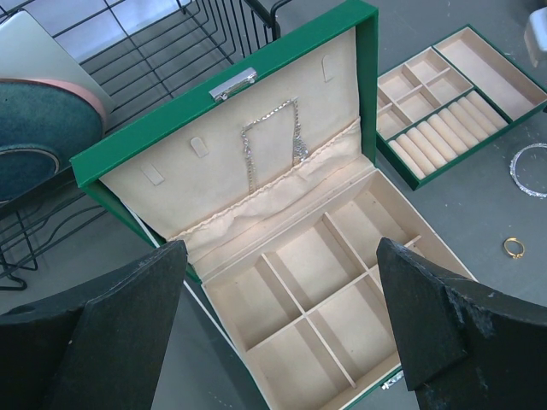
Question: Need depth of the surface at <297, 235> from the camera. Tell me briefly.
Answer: About 391 millimeters from the camera.

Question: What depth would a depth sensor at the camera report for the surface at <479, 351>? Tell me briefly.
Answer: I'd estimate 73 millimeters.

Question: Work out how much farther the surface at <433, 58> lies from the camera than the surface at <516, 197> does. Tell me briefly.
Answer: 63 millimeters behind.

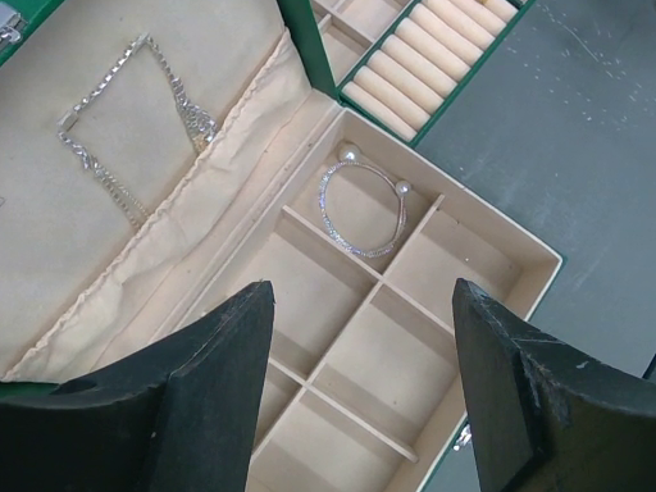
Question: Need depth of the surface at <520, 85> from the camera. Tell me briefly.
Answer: About 377 millimeters from the camera.

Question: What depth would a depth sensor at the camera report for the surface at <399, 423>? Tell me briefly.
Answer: I'd estimate 334 millimeters.

